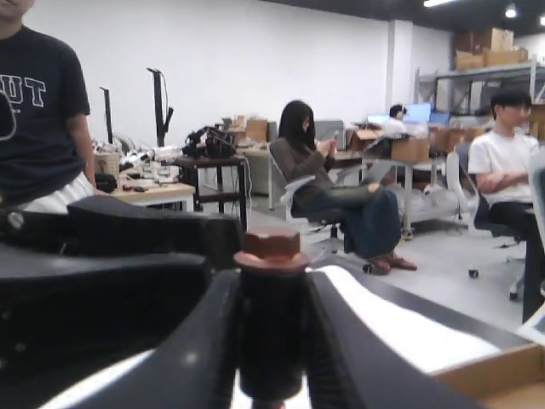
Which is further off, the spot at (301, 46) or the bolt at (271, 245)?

The spot at (301, 46)

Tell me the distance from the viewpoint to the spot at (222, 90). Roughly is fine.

4.2 meters

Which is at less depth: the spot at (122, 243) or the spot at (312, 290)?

The spot at (312, 290)

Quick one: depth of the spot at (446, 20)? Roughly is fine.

5.1 meters

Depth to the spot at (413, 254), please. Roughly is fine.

3.1 meters

